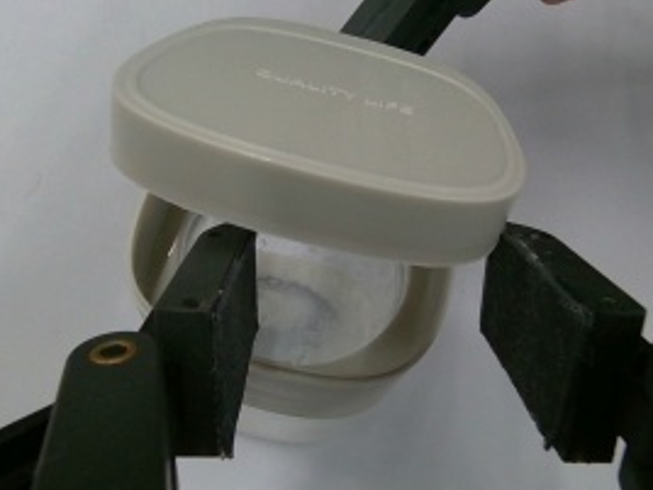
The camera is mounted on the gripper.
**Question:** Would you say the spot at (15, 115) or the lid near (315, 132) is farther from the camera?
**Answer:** That's the spot at (15, 115).

